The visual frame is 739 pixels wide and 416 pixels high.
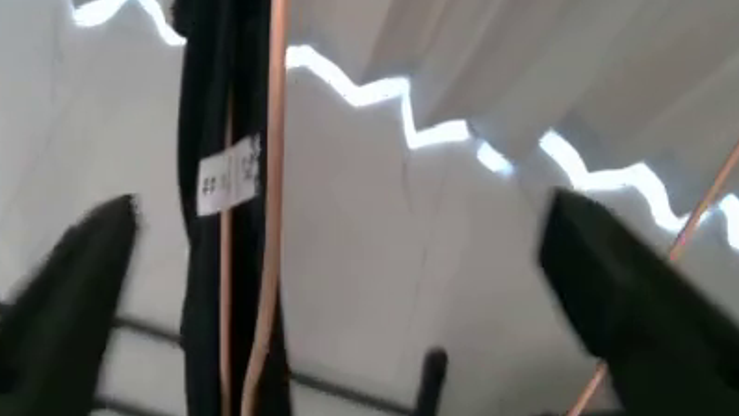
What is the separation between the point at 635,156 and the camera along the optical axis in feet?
4.29

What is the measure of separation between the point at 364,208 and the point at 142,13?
62.5 cm

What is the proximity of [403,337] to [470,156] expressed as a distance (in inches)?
16.83

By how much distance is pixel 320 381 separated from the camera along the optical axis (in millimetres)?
1076

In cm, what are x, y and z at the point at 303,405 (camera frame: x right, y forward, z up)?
(-12.0, 106.3, -35.7)

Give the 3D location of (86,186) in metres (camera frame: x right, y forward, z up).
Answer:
(-0.538, 1.082, 0.041)

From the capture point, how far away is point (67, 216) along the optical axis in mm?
1062

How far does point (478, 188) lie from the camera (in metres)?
1.31

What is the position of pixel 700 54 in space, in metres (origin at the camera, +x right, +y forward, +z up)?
(0.525, 1.026, 0.244)

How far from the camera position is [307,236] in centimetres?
117.3

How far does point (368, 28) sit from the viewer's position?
111.7 cm

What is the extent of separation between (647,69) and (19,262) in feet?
3.75

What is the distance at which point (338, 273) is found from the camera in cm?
116.2

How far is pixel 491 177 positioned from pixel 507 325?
0.32 meters

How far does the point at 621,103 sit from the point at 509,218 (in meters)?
0.30

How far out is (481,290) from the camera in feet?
4.01

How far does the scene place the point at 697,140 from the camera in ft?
3.99

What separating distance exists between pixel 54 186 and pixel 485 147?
2.921 ft
